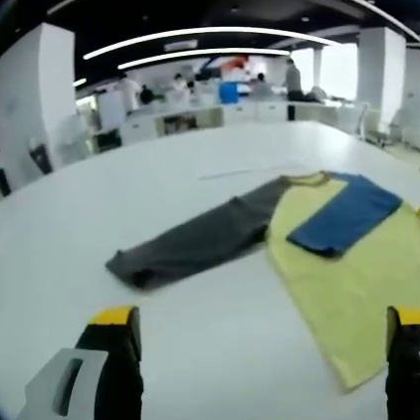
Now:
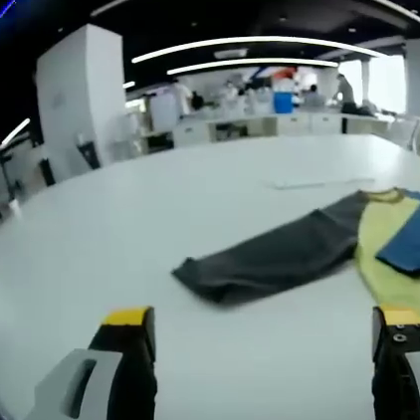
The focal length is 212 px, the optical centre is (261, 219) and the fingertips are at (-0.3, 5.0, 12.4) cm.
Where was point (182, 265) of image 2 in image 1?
[114, 257]
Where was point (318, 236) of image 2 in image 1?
[231, 221]
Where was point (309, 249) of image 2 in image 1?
[220, 234]
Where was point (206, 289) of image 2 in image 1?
[128, 277]
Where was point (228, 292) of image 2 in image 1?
[149, 278]
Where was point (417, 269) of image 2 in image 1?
[327, 248]
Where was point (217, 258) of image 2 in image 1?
[140, 248]
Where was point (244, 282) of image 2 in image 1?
[158, 267]
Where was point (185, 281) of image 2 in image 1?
[115, 271]
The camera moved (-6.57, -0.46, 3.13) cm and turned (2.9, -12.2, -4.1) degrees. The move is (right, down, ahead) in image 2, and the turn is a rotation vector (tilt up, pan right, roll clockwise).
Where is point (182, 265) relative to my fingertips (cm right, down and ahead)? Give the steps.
Match in image 1: (114, 257)
Lens distortion: too large to triangulate
Depth ≈ 28.7 cm
Right of the camera ≈ -11.4 cm
Down from the camera ≈ 6.6 cm
From the fingertips = (right, down, depth) − fingertips = (-11.4, 6.6, 28.7) − (-0.3, 5.0, 12.4) = (-11.1, 1.6, 16.3) cm
Is that point where the fingertips would close? no
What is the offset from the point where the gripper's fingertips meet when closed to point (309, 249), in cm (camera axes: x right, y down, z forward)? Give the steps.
Match in image 1: (220, 234)
Lens distortion: small
With the camera's turn undone = (220, 234) rotated by (-2.9, 12.2, 4.1) degrees = (264, 243)
Parallax in x = 264 − 309 = -45 px
Pixels from centre = 264 − 261 = 3 px
Depth = (focal length × move right − pixels from centre × move ahead) ÷ parallax = (212 × (-6.57) − 3 × 3.13) ÷ (-45) = (-1392.84 − 9.39) ÷ (-45) = -1402.23 ÷ (-45) = 31.2 cm
Right of the camera ≈ 7.2 cm
Down from the camera ≈ 4.4 cm
From the fingertips = (right, down, depth) − fingertips = (7.2, 4.4, 31.2) − (-0.3, 5.0, 12.4) = (7.5, -0.6, 18.8) cm
Is that point where the fingertips would close? no
